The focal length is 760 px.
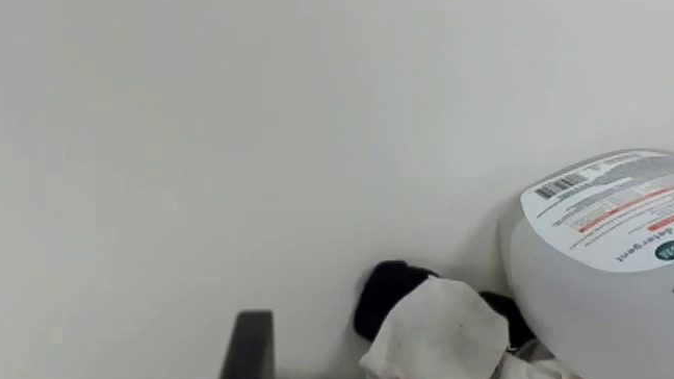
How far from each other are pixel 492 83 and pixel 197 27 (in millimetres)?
198

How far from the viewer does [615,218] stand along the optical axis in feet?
1.527

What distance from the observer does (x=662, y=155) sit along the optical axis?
53.7cm

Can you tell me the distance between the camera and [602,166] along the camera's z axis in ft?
1.742

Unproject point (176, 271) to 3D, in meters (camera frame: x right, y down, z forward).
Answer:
(-0.107, 0.055, 0.504)

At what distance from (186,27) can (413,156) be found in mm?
169

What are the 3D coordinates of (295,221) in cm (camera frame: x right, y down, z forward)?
(-2.8, 2.2, 51.4)

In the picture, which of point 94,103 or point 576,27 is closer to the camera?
point 94,103

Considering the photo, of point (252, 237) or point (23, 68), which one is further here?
point (252, 237)

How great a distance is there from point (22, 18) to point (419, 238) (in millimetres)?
288

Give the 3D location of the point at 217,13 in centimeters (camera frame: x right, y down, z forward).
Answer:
(-7.2, -10.5, 46.9)

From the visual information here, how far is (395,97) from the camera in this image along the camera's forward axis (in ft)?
1.667

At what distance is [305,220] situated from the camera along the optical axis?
1.692ft

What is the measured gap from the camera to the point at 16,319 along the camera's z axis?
0.487m

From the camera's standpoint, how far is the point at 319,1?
48.1cm

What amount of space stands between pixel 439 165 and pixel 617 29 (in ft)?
0.496

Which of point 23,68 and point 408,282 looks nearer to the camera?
point 23,68

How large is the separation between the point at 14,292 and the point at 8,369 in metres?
0.055

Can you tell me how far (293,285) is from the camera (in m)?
0.525

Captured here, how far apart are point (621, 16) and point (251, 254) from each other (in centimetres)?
29.8

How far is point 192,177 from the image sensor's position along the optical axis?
49.1 cm
